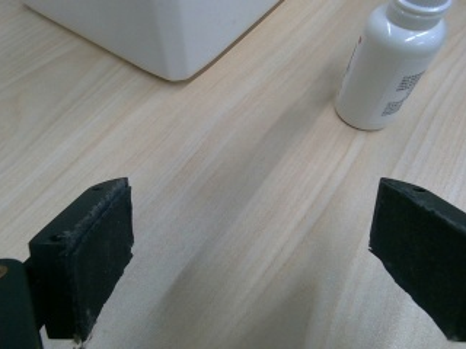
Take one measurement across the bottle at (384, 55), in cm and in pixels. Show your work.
Real size ≈ 3.0 cm
Opposite edges: (356, 42), (422, 73)
Apparent size = √((422 - 356)² + (73 - 42)²) = 73 px
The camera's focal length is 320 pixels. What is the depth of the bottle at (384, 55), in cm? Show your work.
Depth = focal length · real size / apparent size = 320 · 3.0 / 73 = 13.2 cm
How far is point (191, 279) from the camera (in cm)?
12.8
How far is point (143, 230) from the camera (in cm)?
13.9
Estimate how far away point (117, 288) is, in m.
0.13
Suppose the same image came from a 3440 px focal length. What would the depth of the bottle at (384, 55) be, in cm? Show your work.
Depth = focal length · real size / apparent size = 3440 · 3.0 / 73 = 141.4 cm
